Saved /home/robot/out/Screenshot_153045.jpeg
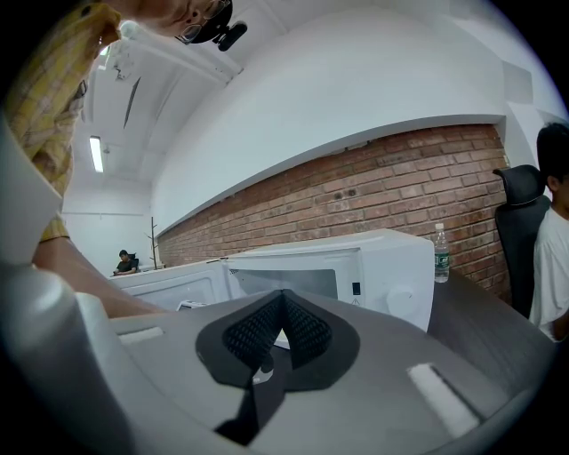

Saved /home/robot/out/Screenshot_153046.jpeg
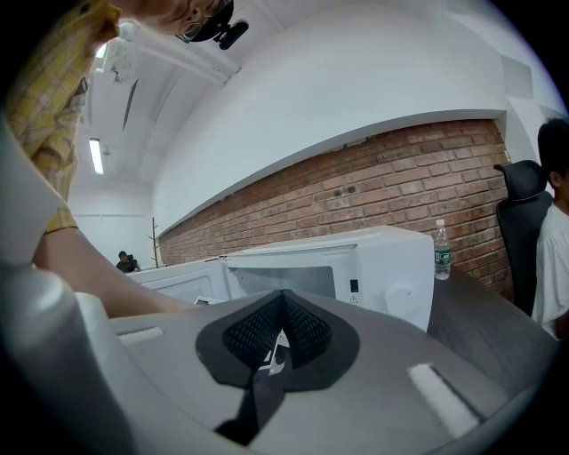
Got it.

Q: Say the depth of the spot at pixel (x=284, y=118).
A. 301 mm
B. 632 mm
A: B
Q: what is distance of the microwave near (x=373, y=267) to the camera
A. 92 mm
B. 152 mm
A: B
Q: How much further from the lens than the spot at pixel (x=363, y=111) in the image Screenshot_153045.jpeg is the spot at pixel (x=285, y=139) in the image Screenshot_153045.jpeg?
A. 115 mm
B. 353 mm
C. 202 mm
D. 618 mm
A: C
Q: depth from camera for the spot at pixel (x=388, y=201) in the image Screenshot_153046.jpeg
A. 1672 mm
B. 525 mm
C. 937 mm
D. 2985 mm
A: B
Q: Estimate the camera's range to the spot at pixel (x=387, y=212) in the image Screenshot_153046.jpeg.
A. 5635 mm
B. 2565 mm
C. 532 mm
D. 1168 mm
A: C
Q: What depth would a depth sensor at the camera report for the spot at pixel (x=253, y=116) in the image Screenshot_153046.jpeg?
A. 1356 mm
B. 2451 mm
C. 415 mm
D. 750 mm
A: D
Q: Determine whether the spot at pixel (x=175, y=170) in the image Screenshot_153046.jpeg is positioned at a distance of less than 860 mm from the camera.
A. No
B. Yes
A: A
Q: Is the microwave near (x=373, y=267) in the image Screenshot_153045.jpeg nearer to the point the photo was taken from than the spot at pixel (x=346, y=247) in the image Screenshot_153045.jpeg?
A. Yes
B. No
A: A
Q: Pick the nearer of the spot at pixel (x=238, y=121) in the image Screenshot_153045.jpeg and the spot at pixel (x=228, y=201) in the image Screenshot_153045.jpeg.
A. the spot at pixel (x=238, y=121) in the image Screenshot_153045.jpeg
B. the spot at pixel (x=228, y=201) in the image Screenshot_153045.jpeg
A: A
